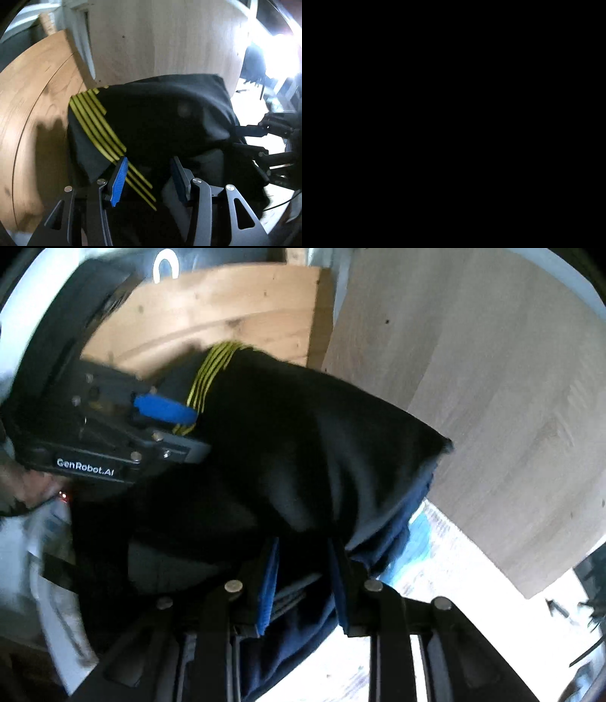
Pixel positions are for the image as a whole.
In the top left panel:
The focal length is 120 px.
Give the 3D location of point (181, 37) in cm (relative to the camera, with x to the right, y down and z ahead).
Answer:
(8.2, -22.6, 22.4)

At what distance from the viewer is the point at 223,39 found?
223mm

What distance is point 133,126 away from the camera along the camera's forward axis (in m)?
0.12

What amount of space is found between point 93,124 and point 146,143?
60 millimetres

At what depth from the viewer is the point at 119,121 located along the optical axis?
0.389ft

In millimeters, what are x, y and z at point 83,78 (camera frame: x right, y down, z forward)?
(-178, -131, 261)

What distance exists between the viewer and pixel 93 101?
0.12 meters

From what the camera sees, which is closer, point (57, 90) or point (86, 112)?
point (86, 112)

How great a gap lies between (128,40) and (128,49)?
0.080 feet

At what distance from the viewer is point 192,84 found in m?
0.14

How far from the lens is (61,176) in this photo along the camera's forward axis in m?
0.14

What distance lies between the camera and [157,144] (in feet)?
0.38

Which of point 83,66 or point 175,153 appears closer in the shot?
point 175,153

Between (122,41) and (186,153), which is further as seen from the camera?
(122,41)

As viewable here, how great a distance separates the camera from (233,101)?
394 mm

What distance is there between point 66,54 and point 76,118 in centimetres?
20.2

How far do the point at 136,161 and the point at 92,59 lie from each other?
279 millimetres
